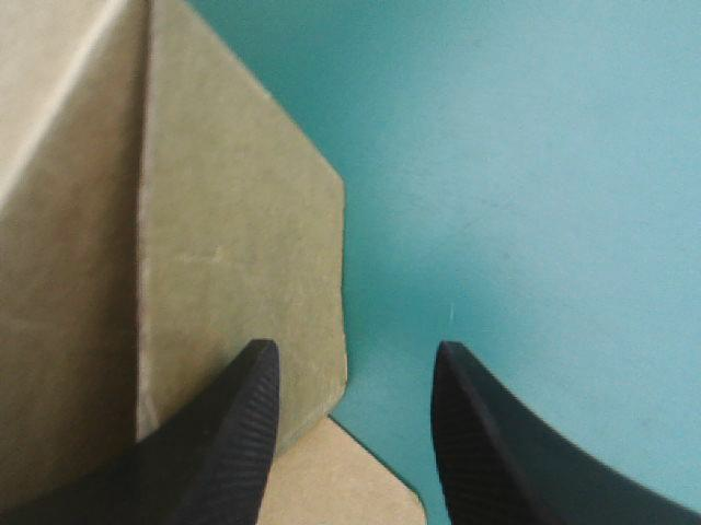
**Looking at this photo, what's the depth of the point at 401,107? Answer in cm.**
26.4 centimeters

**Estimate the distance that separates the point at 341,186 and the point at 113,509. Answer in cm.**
20.5 centimeters

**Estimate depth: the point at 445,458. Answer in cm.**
10.9 centimeters

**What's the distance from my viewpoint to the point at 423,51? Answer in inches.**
10.4 inches

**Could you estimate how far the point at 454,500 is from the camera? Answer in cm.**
10.2 centimeters

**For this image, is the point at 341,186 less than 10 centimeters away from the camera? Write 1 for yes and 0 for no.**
0

